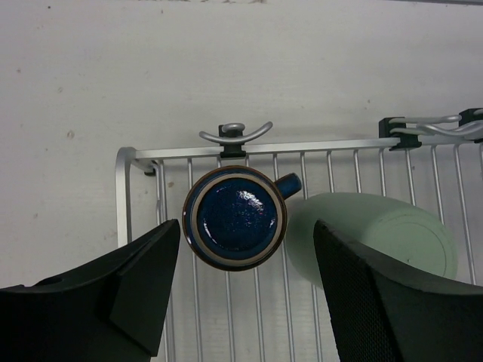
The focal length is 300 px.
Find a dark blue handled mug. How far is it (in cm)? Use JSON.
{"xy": [234, 209], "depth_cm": 16.4}
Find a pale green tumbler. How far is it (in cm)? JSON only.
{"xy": [393, 226], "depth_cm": 14.5}
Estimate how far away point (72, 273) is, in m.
0.082
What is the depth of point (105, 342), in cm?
7.4
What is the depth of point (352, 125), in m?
0.308
